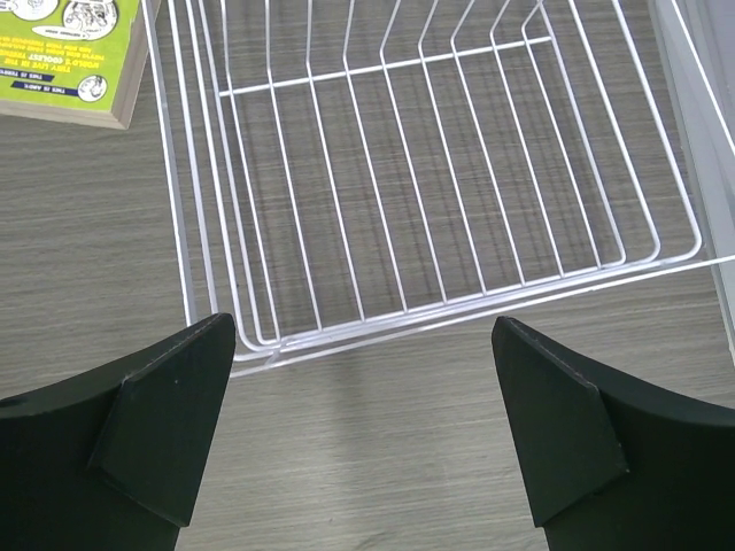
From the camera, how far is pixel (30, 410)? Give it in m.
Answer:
0.071 m.
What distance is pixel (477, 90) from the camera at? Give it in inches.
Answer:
14.7 in.
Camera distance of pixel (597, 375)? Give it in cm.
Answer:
9.5 cm.
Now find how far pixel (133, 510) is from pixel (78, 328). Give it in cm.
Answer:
28.7 cm.
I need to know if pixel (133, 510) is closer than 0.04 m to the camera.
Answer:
Nope.
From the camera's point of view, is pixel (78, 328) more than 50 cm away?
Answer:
Nope.
